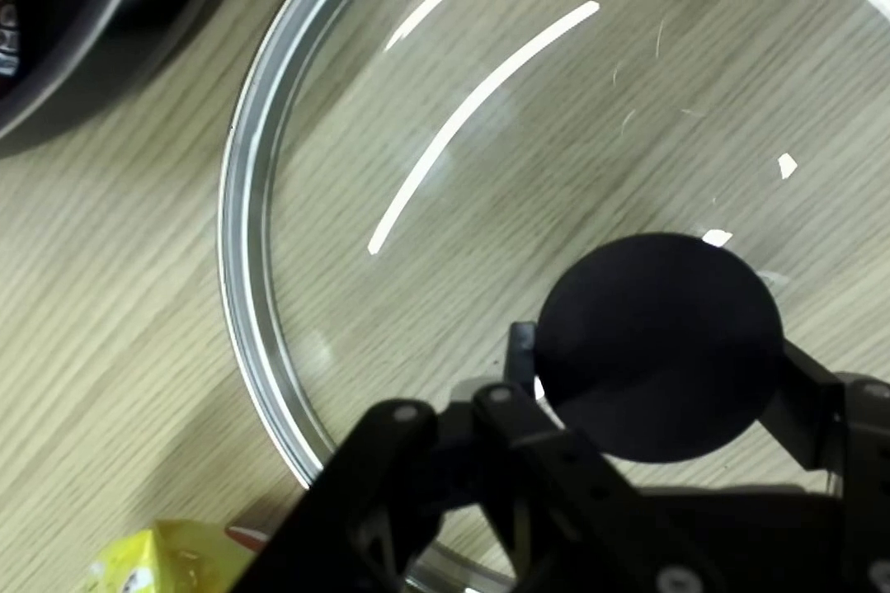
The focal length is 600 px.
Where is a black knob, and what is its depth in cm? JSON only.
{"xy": [660, 346], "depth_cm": 14.1}
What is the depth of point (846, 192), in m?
0.192
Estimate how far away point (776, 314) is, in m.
0.140
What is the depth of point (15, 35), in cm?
18.7
